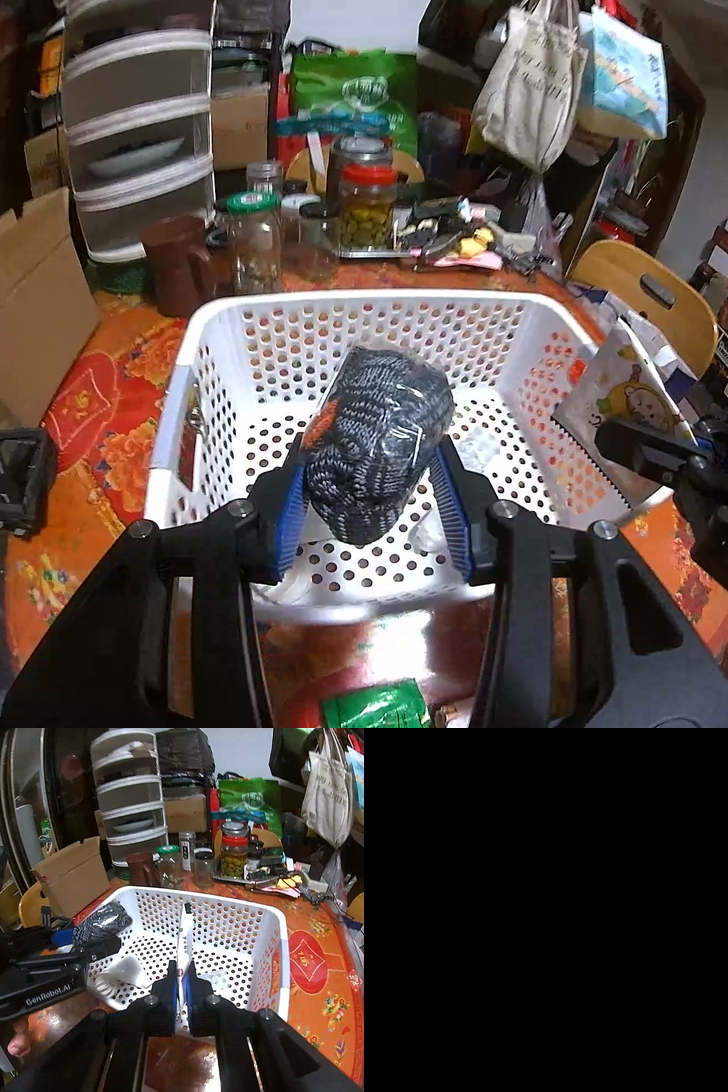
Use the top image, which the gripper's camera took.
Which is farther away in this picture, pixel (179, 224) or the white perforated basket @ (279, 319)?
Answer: Pixel (179, 224).
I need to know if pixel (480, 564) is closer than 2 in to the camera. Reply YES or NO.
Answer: NO.
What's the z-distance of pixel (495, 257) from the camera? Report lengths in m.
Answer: Approximately 0.559 m.
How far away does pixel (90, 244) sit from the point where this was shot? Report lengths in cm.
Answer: Approximately 37.8 cm.
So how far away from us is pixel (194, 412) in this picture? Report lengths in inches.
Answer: Approximately 7.6 in.
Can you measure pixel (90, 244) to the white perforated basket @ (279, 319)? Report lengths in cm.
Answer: Approximately 40.3 cm.
